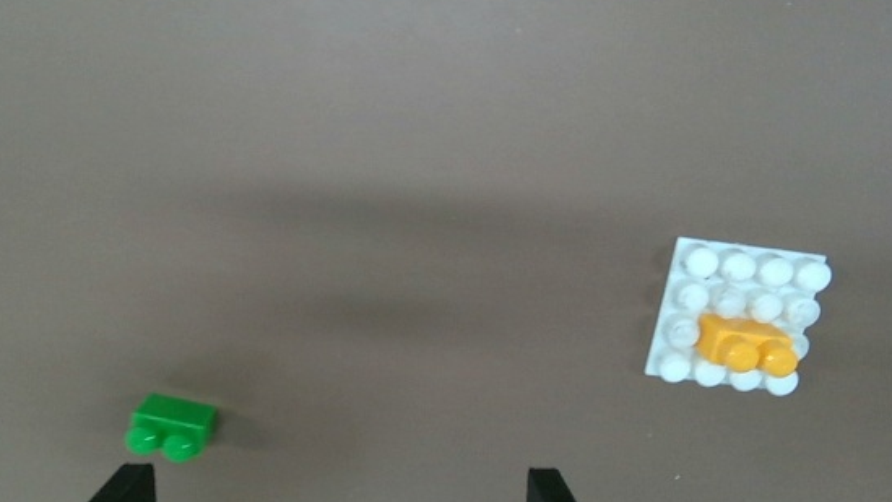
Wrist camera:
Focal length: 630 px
[request] For a 37 mm opening, is the green two-stud block at (168, 423) narrow enough?
[reply] no
[request] what is distance of the yellow block at (741, 345) to the camera
[reply] 497 mm
